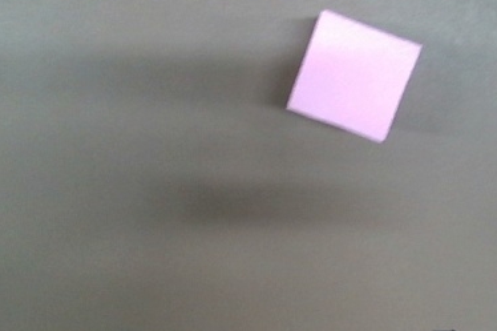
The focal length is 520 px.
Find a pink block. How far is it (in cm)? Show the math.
Position in the image: (356, 69)
Edges: (336, 125), (372, 26)
Apparent size = √((372 - 336)² + (125 - 26)²) = 105 px
Physical size ≈ 6.1 cm
Depth = focal length · physical size / apparent size = 520 · 6.1 / 105 = 30.2 cm
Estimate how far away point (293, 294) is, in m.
0.385
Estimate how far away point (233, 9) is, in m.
0.345
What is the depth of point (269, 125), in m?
0.360
